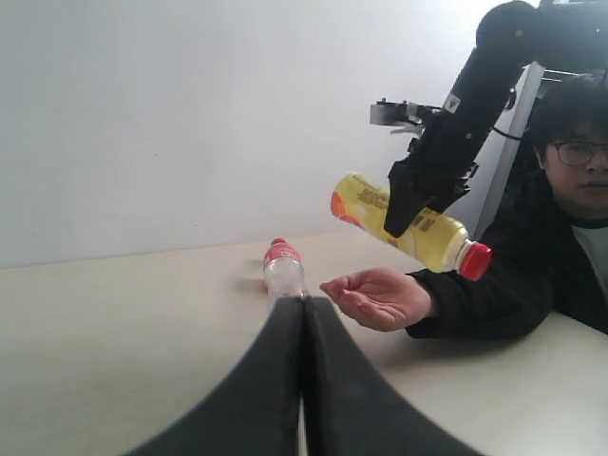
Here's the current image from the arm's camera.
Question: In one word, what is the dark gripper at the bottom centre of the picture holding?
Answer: Nothing

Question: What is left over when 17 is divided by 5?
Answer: The remainder is 2, because 5 goes into 17 three times to make 15.

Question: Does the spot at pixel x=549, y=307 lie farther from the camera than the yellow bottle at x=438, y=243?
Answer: yes

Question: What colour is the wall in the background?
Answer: White

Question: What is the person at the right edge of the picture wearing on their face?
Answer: The person is wearing glasses.

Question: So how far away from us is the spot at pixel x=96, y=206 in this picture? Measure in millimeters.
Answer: 721 millimetres.

